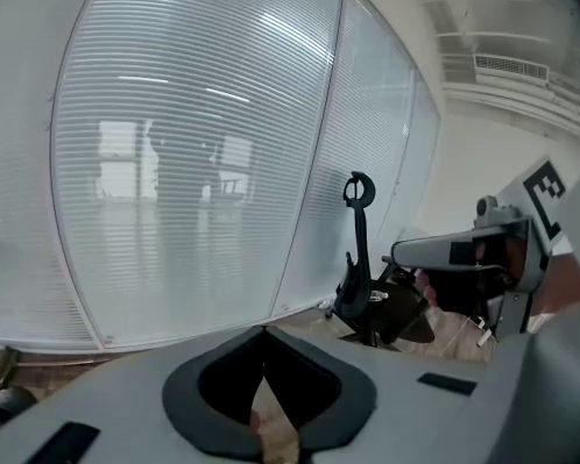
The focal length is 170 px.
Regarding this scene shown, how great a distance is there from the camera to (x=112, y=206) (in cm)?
43.2

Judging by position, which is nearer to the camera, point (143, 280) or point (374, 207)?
point (143, 280)

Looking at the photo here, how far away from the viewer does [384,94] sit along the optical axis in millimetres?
1056

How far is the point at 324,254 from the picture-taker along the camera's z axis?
1.27m

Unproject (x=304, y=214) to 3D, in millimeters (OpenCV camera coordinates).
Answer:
(83, -99, 1001)

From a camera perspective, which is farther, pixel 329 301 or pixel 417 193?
pixel 417 193

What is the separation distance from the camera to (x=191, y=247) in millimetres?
683

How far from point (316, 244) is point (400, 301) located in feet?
2.17

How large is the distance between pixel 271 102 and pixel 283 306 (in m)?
1.25

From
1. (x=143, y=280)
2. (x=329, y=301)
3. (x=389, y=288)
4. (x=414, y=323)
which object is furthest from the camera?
(x=329, y=301)

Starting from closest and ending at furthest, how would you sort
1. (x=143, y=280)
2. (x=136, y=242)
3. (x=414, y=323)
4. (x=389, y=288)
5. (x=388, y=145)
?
1. (x=136, y=242)
2. (x=143, y=280)
3. (x=414, y=323)
4. (x=389, y=288)
5. (x=388, y=145)

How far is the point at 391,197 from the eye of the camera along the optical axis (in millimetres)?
1631

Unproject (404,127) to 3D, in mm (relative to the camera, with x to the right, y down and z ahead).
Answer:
(1059, -942, 1366)

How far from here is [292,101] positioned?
70.8cm

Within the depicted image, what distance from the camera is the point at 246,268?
908mm

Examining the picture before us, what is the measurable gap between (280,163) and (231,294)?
74.7 centimetres

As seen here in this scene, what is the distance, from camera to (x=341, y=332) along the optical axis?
1275mm

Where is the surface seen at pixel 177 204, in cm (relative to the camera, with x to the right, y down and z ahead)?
(-42.6, -11.3, 58.6)

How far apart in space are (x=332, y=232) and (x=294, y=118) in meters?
0.76

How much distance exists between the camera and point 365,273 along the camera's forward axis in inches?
33.16

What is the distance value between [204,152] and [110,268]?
0.61 meters

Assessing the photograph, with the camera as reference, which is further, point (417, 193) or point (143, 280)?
point (417, 193)

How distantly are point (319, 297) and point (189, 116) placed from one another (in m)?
1.55
